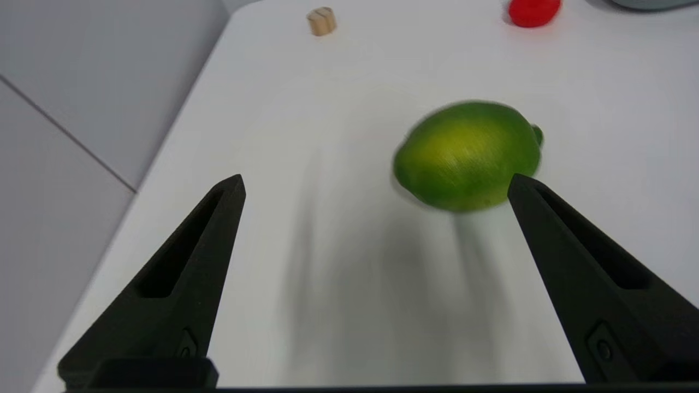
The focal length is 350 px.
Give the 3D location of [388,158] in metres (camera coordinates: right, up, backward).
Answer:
(0.027, 0.034, -0.282)

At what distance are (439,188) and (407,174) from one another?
2.1cm

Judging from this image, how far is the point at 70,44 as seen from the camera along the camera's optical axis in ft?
0.97

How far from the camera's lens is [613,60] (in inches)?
11.26

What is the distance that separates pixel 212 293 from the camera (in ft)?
0.30

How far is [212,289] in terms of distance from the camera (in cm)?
9.2

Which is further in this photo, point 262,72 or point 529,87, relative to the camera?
point 262,72

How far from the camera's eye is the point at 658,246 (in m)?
0.19

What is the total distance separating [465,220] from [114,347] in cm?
20.5

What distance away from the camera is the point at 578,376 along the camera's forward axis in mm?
165

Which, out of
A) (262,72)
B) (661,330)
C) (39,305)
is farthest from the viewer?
(262,72)

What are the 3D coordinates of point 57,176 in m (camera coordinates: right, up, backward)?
(-0.232, 0.020, -0.272)

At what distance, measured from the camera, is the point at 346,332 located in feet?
0.67

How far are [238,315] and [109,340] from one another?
176mm

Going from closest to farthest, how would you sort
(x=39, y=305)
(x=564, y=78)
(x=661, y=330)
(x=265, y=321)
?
(x=661, y=330), (x=265, y=321), (x=39, y=305), (x=564, y=78)

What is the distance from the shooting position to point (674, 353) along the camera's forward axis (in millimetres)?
60

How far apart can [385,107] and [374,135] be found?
0.04m

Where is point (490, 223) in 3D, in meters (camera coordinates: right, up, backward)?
(0.087, -0.014, -0.225)

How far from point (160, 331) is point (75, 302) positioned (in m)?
0.28

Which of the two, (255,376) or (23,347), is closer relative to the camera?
(255,376)

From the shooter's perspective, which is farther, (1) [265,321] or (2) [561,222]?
(1) [265,321]

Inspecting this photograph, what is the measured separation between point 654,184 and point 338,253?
0.20 meters

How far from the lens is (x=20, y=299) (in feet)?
0.78
